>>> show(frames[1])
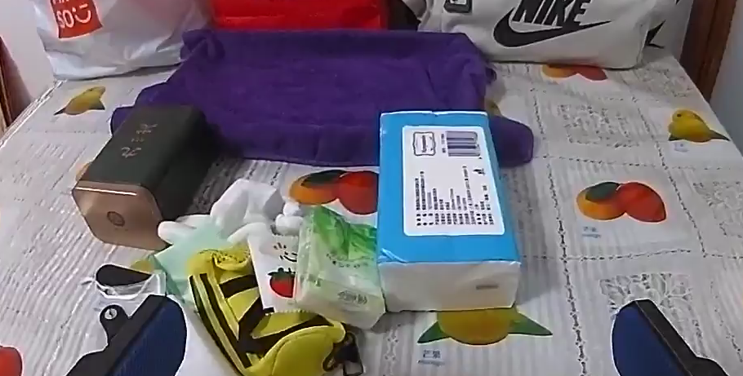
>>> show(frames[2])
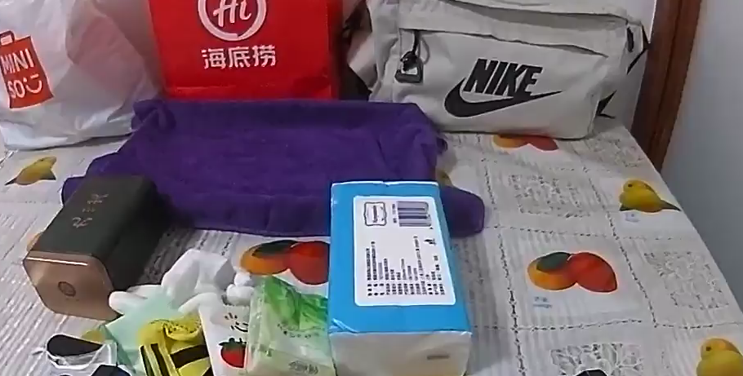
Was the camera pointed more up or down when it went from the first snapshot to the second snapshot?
up
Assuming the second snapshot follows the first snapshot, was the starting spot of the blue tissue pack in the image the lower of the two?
no
